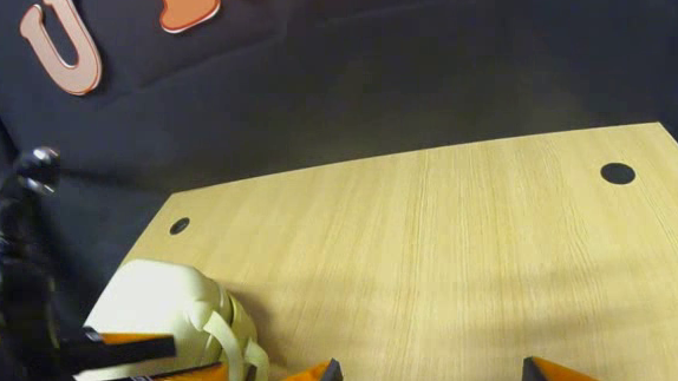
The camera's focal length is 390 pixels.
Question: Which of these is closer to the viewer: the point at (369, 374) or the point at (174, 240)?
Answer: The point at (369, 374)

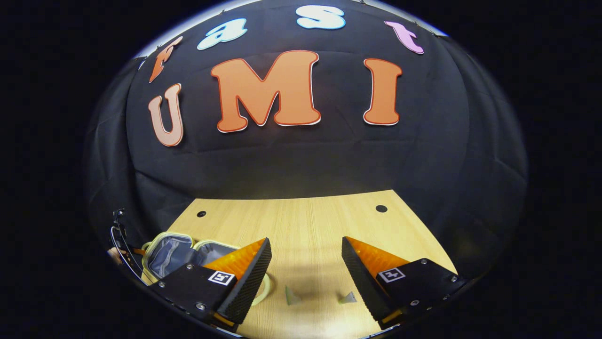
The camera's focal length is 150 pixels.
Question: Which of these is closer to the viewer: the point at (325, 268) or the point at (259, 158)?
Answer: The point at (325, 268)

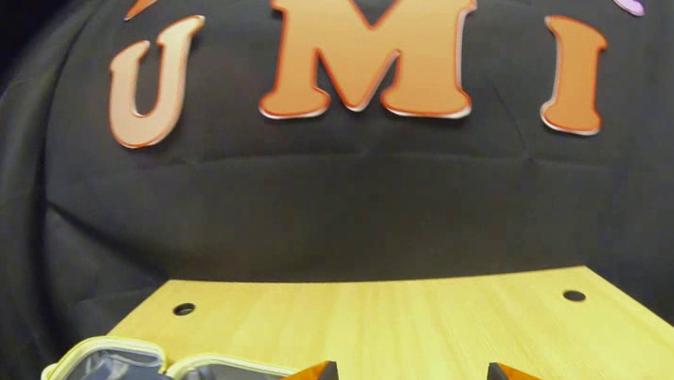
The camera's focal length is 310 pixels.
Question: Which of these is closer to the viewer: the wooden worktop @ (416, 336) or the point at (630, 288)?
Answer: The wooden worktop @ (416, 336)

